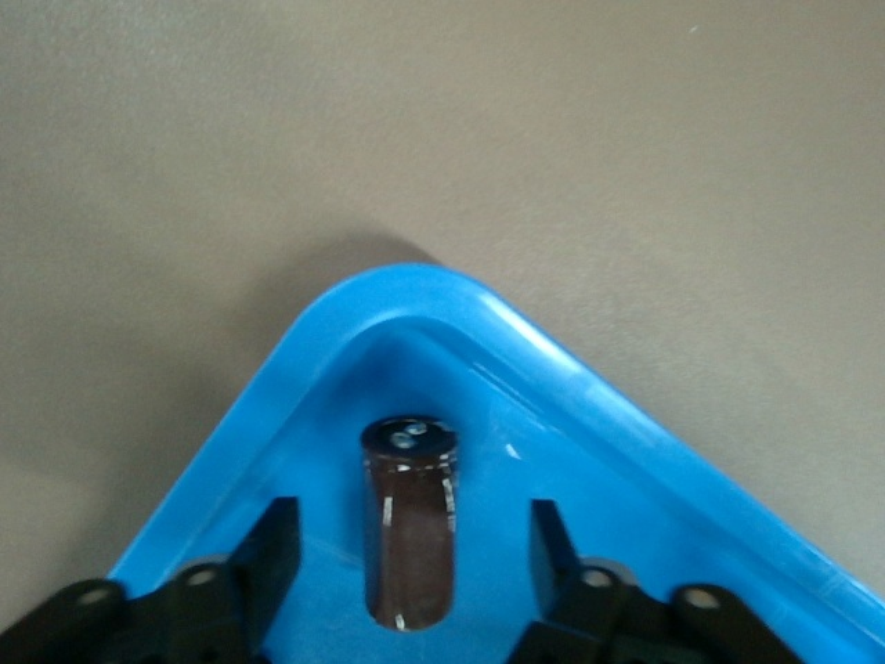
length (the capacitor) (cm) = 6
the capacitor depth estimate (cm) = 15
the tray range from camera (cm) = 15
